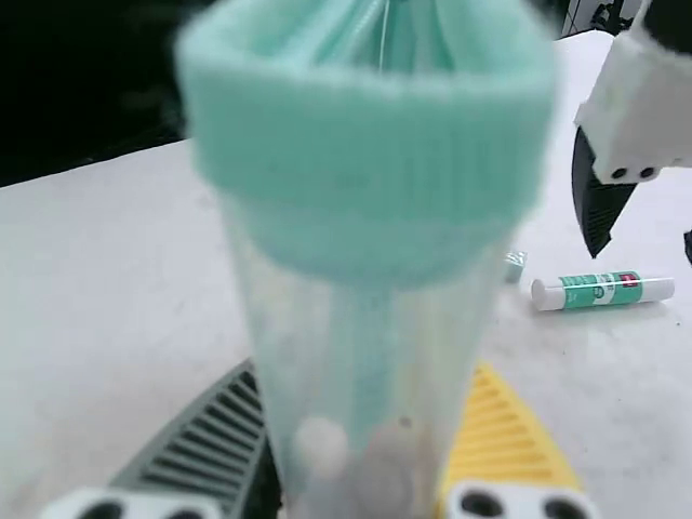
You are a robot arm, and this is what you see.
With the gripper opened to 0.8cm, will the glue stick fit between the fingers? Answer: no
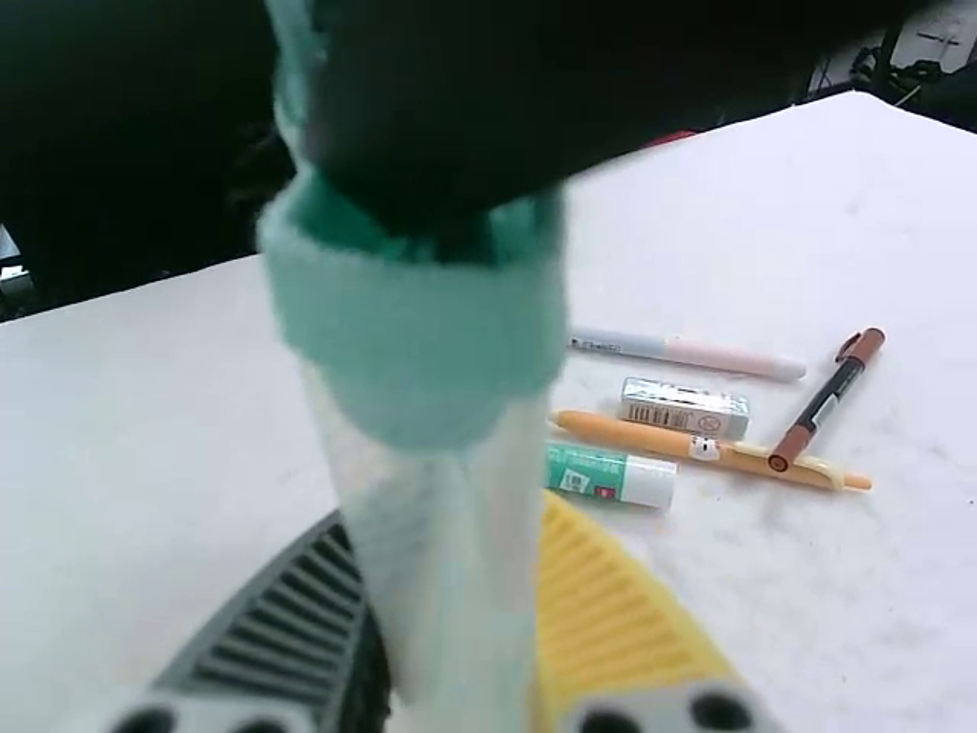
With the gripper opened to 5cm, will the eraser fit between the fingers? Answer: yes
